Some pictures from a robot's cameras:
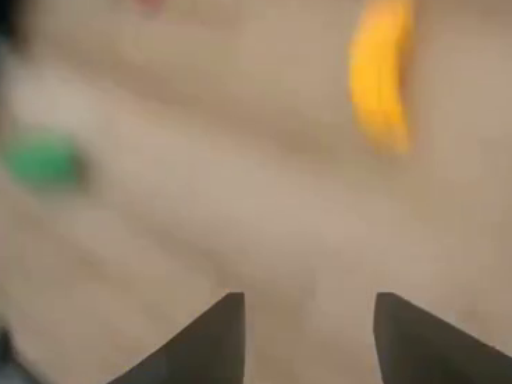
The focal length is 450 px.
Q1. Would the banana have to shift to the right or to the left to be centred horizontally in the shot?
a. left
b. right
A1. a.

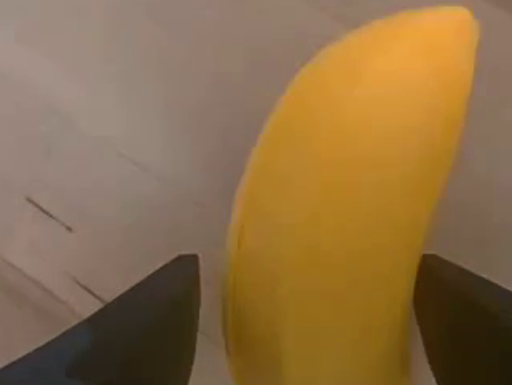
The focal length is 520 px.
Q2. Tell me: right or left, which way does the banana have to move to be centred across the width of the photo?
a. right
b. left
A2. b.

